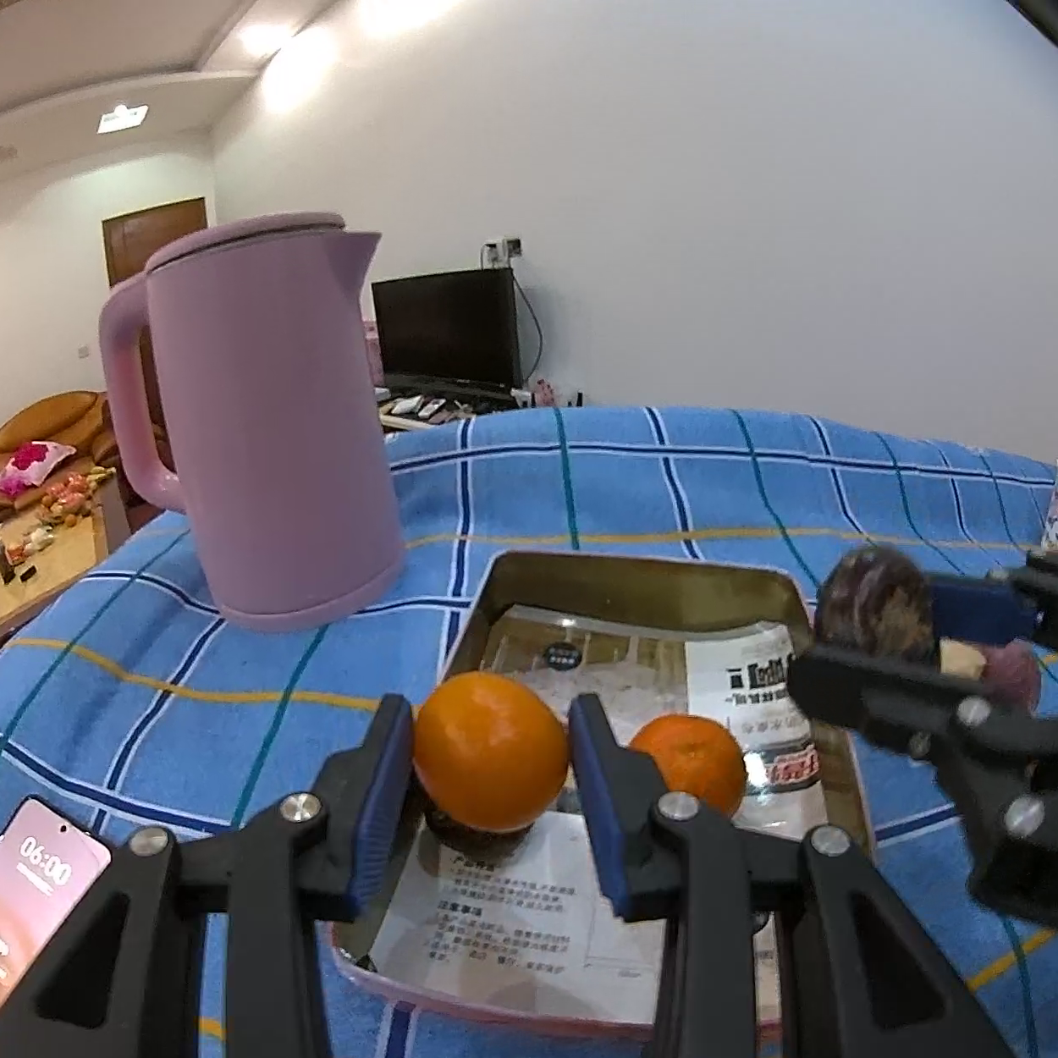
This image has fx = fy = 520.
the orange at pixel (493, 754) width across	4 cm
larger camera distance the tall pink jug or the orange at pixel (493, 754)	The tall pink jug
